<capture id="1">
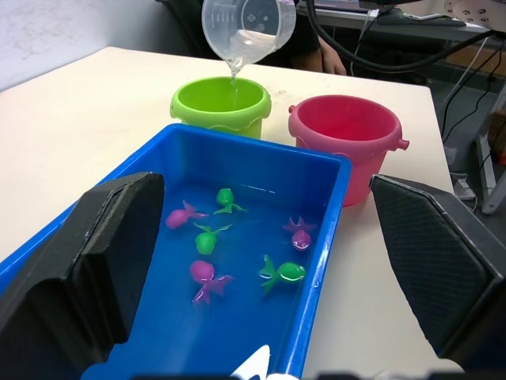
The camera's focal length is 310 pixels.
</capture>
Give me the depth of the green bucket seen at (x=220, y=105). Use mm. 417 millimetres
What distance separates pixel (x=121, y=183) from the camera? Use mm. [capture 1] 77 millimetres
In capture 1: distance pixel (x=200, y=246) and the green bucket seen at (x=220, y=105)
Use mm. 214 millimetres
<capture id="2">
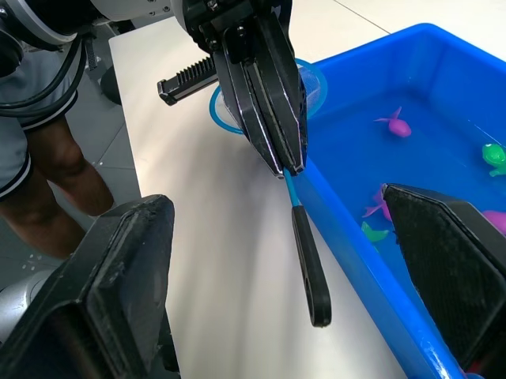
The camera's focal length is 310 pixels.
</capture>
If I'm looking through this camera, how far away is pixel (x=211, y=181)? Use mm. 327 millimetres
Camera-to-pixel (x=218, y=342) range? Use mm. 226 millimetres
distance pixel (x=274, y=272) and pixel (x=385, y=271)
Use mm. 105 millimetres
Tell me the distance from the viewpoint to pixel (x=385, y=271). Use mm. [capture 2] 165 millimetres
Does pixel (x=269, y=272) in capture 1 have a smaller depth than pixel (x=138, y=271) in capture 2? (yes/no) no
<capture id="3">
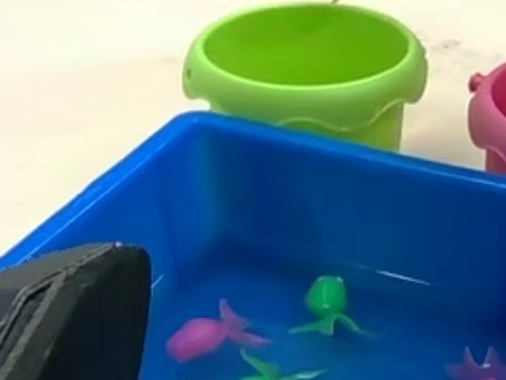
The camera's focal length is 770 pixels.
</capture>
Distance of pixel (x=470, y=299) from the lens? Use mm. 302 millimetres
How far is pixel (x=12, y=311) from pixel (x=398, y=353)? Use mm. 252 millimetres
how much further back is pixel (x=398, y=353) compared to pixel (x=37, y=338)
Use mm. 236 millimetres
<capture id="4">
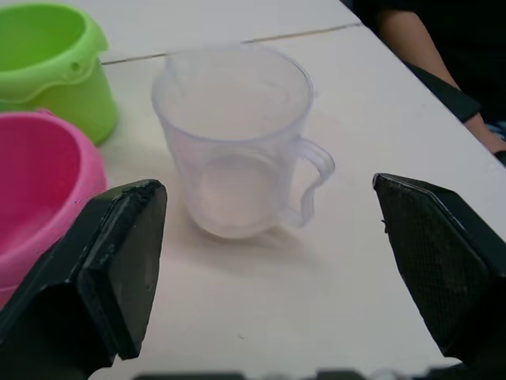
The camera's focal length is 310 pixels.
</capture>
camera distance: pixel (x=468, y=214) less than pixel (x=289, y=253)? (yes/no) yes
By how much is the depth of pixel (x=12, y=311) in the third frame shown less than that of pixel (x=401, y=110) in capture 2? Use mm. 243 millimetres
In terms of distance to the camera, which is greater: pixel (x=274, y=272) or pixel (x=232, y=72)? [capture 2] pixel (x=274, y=272)
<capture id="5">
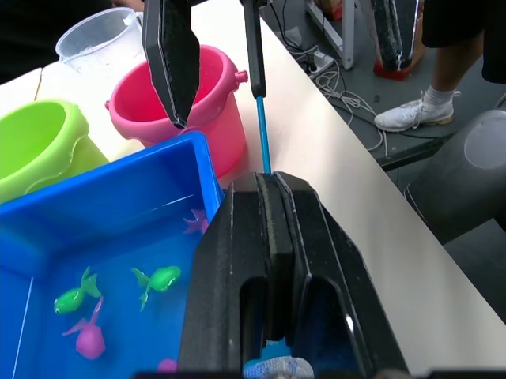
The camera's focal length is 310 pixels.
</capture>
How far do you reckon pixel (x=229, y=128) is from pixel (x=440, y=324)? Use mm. 206 millimetres
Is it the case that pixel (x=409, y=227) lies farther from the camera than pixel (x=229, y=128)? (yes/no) no
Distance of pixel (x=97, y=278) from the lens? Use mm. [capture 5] 249 millimetres
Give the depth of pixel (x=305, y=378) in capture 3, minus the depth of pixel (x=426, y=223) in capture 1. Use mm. 225 millimetres
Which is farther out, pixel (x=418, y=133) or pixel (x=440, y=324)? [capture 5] pixel (x=418, y=133)
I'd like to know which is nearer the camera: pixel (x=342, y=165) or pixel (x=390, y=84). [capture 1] pixel (x=342, y=165)
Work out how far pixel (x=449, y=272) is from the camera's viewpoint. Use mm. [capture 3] 303 millimetres
